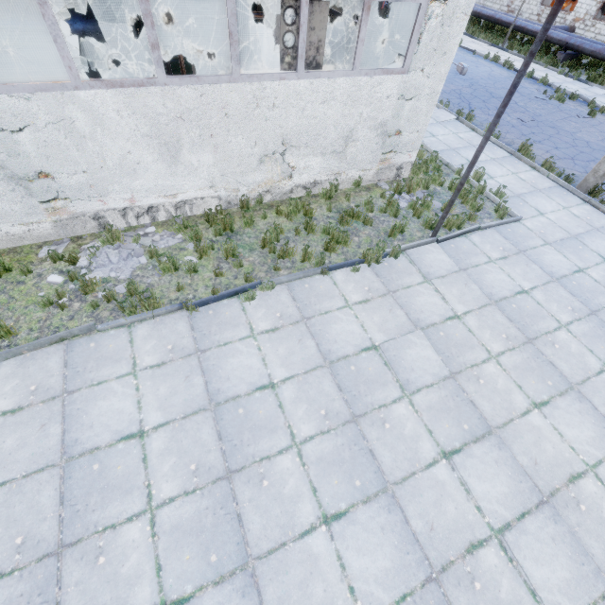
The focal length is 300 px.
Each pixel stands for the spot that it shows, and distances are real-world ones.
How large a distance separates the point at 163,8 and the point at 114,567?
1131 inches

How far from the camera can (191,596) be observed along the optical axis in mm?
3396

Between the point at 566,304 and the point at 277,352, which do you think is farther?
the point at 566,304

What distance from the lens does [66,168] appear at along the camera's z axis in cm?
568

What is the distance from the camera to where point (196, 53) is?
544 cm

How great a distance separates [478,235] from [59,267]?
9732 millimetres

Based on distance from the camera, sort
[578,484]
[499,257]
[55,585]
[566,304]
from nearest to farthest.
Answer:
[55,585], [578,484], [566,304], [499,257]

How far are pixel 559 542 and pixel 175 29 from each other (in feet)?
31.3

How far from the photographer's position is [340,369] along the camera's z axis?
5254 mm

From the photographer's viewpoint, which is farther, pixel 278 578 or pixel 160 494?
pixel 160 494

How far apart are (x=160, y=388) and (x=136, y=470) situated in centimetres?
113

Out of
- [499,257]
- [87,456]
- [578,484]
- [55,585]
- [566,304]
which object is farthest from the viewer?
[499,257]

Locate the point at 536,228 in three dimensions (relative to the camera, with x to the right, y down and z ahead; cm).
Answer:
(643, -204, 831)

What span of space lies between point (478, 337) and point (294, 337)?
3612 millimetres

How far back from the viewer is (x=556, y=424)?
4961 mm

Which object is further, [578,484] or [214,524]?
[578,484]

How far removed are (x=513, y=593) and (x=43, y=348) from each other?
7519mm

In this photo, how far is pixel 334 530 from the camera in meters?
3.87

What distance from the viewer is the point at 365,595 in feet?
11.6

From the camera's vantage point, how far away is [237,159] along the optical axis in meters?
6.84

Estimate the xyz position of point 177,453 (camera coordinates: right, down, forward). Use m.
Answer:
(-1.76, 2.12, 4.25)

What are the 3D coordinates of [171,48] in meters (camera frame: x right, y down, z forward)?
(-6.46, -12.52, 14.92)

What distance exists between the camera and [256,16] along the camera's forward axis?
5.38m
